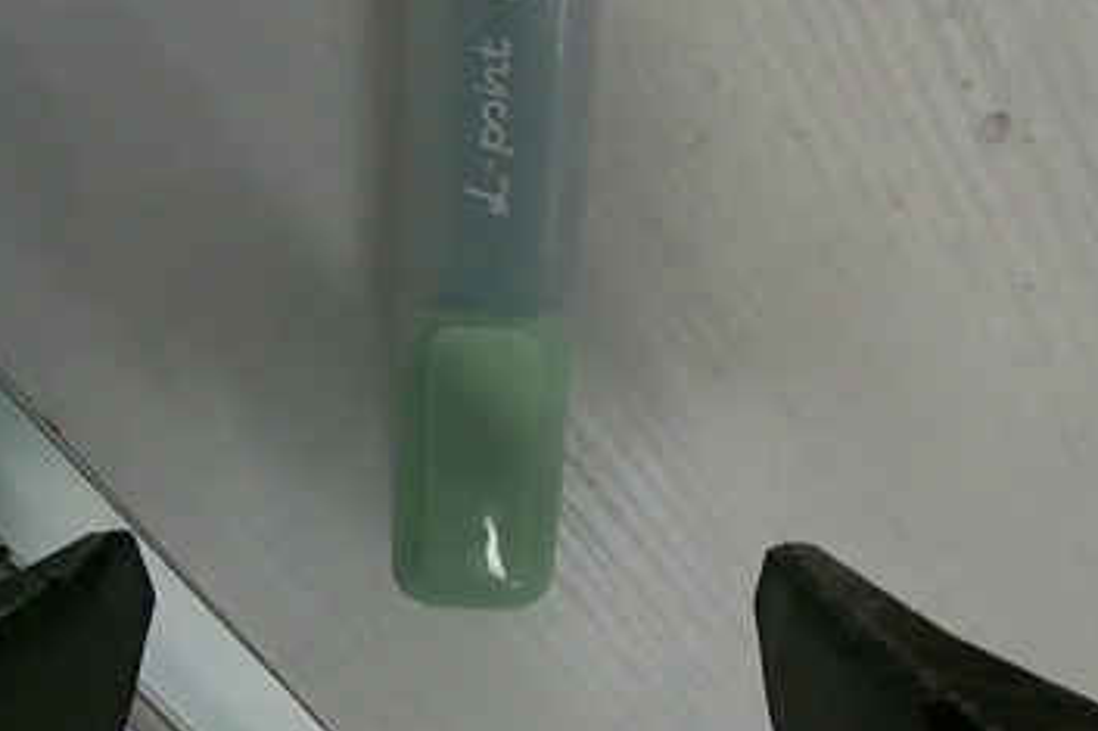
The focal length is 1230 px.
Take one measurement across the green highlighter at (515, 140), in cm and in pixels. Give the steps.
Physical size: about 2.3 cm
Opposite edges: (408, 135), (585, 144)
Size in pixels = sqrt((585 - 408)^2 + (144 - 135)^2) = 177 px
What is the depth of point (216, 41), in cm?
15.7
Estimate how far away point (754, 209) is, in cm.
16.5
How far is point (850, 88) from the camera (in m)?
0.158
